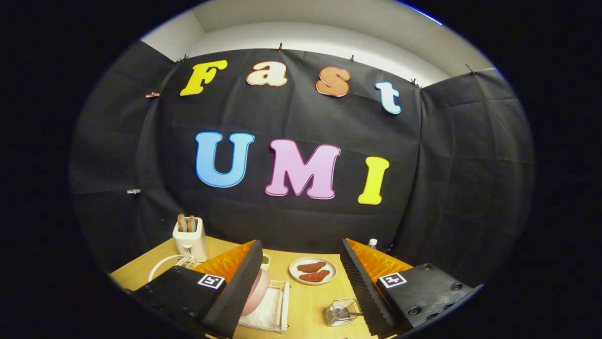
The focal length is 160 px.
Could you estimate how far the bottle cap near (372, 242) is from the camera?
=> 20.2 in.
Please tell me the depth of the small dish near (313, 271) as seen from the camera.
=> 20.7 in.
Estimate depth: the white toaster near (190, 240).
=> 16.5 in.
